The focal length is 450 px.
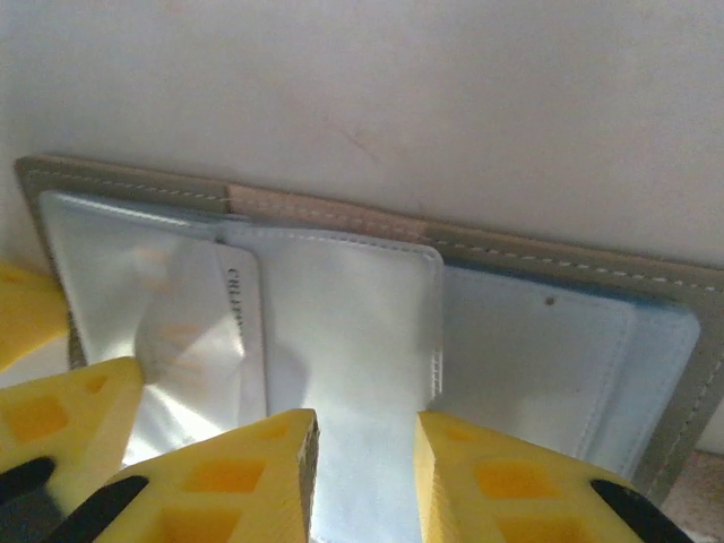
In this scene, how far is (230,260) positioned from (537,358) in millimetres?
70

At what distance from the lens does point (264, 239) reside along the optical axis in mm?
98

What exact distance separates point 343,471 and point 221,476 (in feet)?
0.18

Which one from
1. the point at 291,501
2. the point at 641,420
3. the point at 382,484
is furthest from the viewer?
the point at 382,484

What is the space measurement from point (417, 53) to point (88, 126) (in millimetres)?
78

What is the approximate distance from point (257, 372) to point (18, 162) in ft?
0.27

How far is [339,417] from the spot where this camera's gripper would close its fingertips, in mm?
20

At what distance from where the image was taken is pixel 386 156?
0.09 m

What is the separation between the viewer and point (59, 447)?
85 mm

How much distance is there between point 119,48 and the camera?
9.2 cm

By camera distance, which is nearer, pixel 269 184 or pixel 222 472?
pixel 222 472

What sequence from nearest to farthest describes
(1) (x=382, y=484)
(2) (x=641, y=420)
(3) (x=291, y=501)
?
(3) (x=291, y=501) < (2) (x=641, y=420) < (1) (x=382, y=484)

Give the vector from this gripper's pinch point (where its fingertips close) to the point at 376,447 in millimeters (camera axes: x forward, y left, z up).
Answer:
(19, -3, -11)

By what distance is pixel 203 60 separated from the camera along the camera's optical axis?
0.09 m

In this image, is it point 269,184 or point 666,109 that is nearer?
point 666,109

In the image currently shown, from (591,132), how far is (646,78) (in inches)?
0.41

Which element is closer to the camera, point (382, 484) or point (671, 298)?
point (671, 298)

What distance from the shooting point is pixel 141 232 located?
4.17 inches

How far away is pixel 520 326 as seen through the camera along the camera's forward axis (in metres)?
0.09

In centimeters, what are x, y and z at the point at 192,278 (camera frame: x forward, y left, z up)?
(10.7, 4.0, -0.2)

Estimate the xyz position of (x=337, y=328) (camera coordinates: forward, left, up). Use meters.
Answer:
(0.101, 0.005, -0.013)

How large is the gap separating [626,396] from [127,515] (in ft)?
0.30

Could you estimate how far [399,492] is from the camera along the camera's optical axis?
117 millimetres

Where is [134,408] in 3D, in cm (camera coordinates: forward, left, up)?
(11.3, 5.8, -3.5)

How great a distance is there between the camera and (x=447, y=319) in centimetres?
9.3

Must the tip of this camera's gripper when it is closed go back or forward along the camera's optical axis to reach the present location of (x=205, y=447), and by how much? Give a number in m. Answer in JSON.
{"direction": "back", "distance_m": 0.021}

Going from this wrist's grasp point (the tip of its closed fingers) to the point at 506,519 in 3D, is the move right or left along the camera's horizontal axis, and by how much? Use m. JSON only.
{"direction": "right", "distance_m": 0.018}
